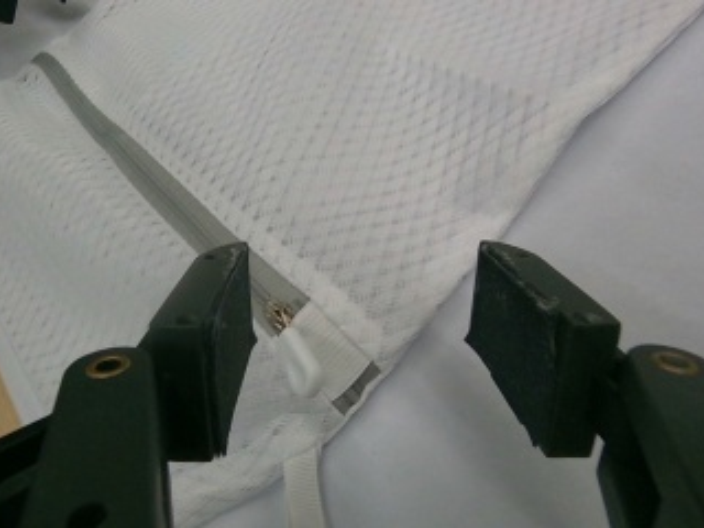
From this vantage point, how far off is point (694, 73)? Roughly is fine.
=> 16 centimeters, roughly.
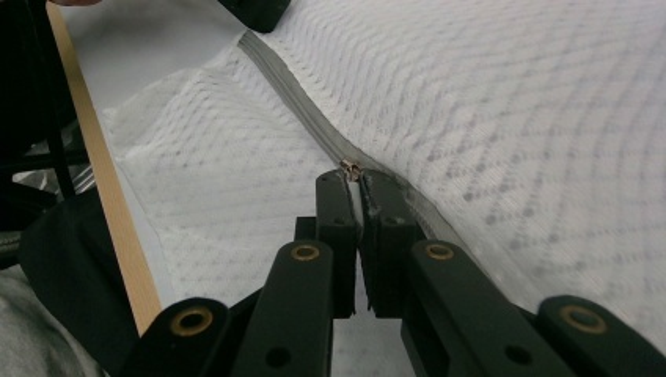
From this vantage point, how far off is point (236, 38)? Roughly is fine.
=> 18 centimeters, roughly.
